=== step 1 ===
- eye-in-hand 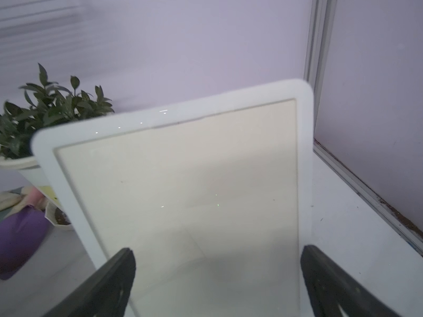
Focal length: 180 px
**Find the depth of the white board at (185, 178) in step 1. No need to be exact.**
It's about 0.12 metres away.

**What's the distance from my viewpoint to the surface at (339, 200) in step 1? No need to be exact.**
I'd say 0.28 metres.

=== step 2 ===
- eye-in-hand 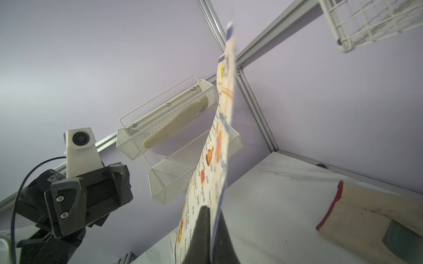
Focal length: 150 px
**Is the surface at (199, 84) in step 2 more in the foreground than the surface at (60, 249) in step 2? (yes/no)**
No

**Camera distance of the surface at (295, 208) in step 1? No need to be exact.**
Somewhere near 0.14 metres.

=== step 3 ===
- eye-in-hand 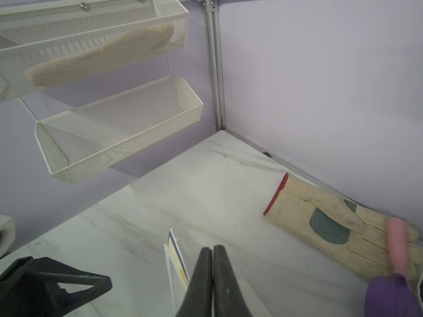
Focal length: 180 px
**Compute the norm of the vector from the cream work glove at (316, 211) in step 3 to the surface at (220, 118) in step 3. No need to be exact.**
Close to 0.44 metres.

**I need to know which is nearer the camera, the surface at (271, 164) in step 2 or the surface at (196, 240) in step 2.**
That would be the surface at (196, 240) in step 2.

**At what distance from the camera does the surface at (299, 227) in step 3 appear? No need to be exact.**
Looks like 0.37 metres.

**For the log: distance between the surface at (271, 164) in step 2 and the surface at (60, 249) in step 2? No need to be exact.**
0.59 metres or so.

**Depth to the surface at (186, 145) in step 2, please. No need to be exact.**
That's 0.58 metres.

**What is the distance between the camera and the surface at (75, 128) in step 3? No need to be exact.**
Approximately 0.40 metres.

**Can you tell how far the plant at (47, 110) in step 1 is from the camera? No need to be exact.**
The depth is 0.25 metres.

